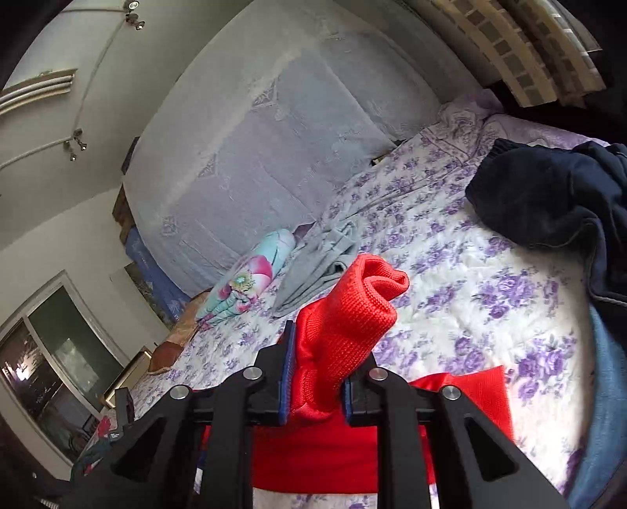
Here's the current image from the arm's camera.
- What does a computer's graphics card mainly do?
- It produces the images that are shown on the screen.
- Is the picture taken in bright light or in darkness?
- In bright light
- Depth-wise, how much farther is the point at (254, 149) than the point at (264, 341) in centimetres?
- 42.1 centimeters
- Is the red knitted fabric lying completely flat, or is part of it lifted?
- Part of it is lifted up between the gripper's fingers.
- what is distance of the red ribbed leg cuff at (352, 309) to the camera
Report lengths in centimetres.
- 7.3 centimeters
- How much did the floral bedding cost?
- Can't tell from a photo
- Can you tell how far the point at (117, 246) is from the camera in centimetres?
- 166.9 centimeters
